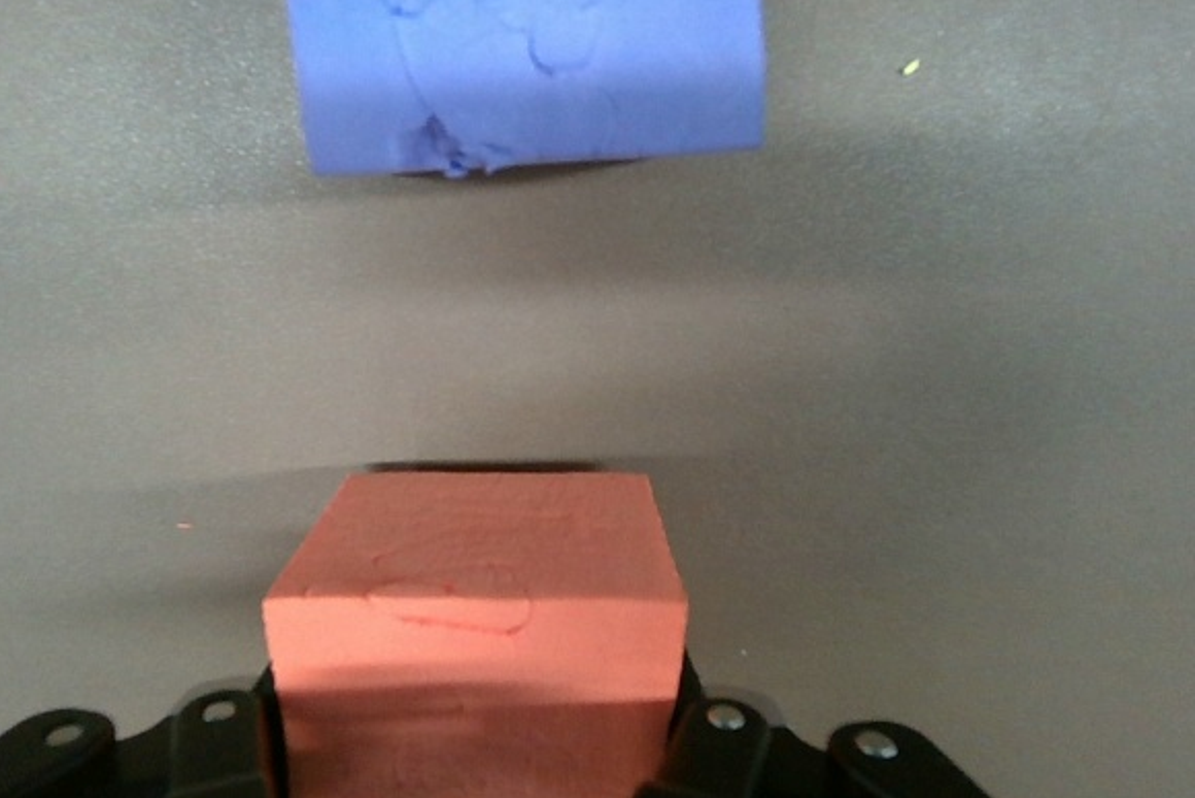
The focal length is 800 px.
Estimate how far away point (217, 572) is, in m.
0.183
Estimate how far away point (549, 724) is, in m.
0.121
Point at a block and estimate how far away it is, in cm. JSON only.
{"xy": [479, 627], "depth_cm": 11.6}
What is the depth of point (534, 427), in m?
0.178
